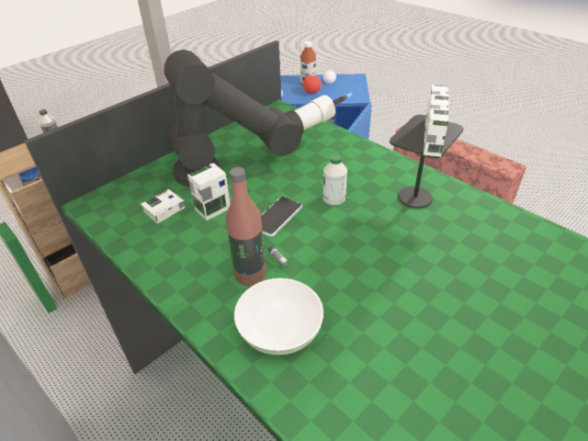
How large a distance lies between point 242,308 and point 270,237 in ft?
0.89

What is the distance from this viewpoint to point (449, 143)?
3.766 ft

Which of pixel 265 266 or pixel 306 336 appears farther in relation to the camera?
pixel 265 266

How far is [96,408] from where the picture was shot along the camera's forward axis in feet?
5.98

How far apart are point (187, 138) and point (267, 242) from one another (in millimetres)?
377

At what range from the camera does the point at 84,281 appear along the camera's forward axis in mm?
2266

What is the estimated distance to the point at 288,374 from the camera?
920 millimetres

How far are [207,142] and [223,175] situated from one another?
0.15m

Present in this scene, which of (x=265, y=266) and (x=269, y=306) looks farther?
(x=265, y=266)

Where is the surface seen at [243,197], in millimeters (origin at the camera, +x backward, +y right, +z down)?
(-948, -104, -46)

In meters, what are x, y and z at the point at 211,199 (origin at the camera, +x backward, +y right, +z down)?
(-1.244, -0.221, -0.055)

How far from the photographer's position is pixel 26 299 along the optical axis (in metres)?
2.25

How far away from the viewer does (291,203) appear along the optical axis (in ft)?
4.28

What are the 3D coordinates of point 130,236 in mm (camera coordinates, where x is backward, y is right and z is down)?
(-1231, -439, 43)

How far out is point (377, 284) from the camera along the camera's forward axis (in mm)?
1089

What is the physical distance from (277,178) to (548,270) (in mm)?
748

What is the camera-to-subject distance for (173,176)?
1.43m

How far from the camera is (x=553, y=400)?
2.868ft

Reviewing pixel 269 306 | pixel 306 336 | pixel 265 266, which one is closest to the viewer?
pixel 306 336

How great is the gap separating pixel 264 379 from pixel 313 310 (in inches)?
6.97

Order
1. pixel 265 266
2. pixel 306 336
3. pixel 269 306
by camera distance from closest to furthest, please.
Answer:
pixel 306 336 → pixel 269 306 → pixel 265 266

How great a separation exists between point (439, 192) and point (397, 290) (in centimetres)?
39.7
